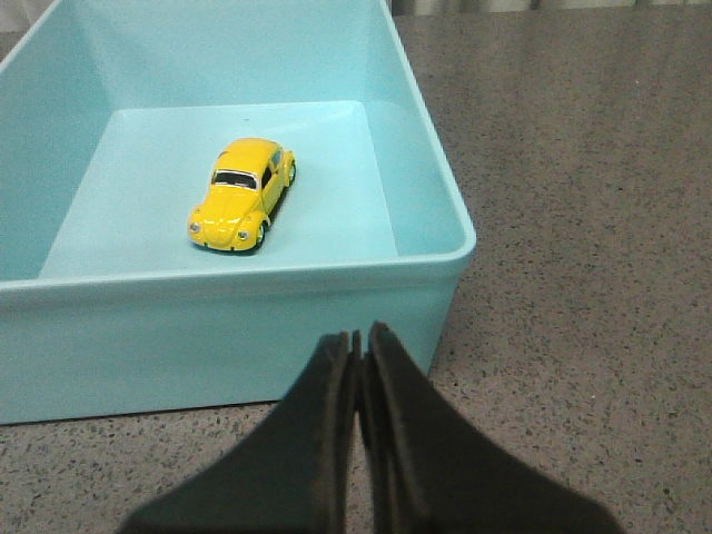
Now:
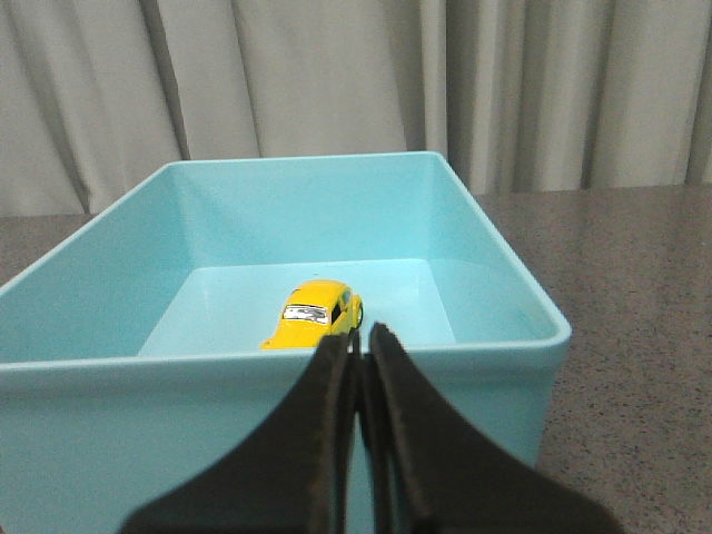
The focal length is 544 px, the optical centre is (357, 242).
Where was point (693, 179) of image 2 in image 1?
[643, 0]
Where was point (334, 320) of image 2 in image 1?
[264, 185]
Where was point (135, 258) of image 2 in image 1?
[44, 117]
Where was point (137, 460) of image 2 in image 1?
[76, 355]
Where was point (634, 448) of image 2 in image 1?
[530, 304]
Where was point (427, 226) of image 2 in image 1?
[364, 66]
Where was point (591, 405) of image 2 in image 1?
[500, 262]
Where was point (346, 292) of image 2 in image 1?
[277, 152]
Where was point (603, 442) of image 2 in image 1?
[505, 298]
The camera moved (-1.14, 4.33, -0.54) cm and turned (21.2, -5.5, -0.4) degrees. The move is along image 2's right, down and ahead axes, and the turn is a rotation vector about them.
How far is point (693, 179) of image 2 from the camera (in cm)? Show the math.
Same point in image 1: (643, 0)
Lens distortion: small
Without the rotation = (643, 0) rotated by (-21.2, 5.5, 0.4) degrees = (685, 211)
Disparity in y = 211 - 179 = 32 px
Pixels from centre = 211 - 242 = -31 px
Depth = (focal length * move down - pixels from centre * move ahead) / disparity = (544 * 4.33 - (-31) * (-0.54)) / 32 = (2355.52 - 16.74) / 32 = 2338.78 / 32 = 73.1 cm
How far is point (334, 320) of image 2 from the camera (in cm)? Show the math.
Same point in image 1: (264, 185)
Lens distortion: small
Without the rotation = (264, 185) rotated by (-21.2, 5.5, 0.4) degrees = (315, 389)
Disparity in y = 389 - 320 = 69 px
Pixels from centre = 389 - 242 = 147 px
Depth = (focal length * move down - pixels from centre * move ahead) / disparity = (544 * 4.33 - 147 * (-0.54)) / 69 = (2355.52 - (-79.38)) / 69 = 2434.9 / 69 = 35.3 cm
